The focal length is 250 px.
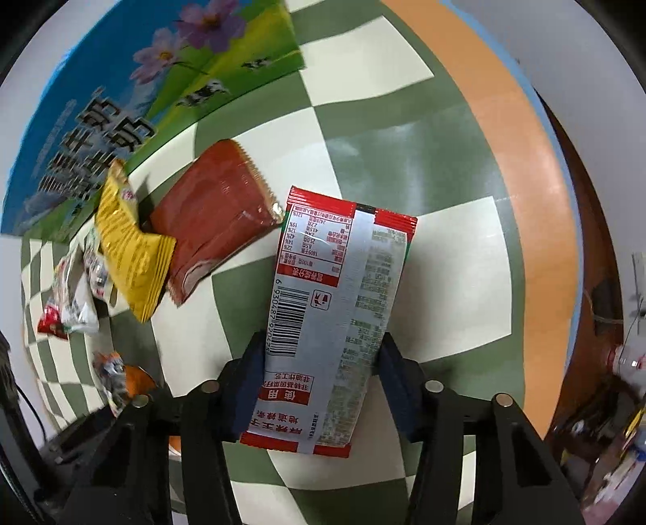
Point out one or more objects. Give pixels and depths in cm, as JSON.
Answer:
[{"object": "brown-red pouch", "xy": [218, 213], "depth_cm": 12.3}]

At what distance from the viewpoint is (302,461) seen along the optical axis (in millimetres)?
120

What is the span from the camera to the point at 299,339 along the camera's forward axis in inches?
4.22

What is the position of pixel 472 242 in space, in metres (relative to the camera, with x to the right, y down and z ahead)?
(0.071, -0.014, 0.102)

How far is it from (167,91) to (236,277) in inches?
5.17

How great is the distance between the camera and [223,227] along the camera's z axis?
0.403 feet

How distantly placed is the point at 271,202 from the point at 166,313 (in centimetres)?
10.2

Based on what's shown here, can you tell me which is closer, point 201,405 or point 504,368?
point 201,405

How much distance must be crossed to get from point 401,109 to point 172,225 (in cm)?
14.9

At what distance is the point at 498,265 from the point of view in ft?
0.324

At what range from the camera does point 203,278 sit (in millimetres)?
136

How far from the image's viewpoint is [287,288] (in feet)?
0.345

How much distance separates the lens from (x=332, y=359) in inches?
4.25

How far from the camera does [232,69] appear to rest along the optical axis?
10.8 cm

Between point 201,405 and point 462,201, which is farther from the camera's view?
point 462,201

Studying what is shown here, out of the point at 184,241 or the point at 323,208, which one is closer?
the point at 323,208

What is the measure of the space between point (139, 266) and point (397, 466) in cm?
20.0

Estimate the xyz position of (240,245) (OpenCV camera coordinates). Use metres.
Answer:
(-0.043, -0.014, 0.127)
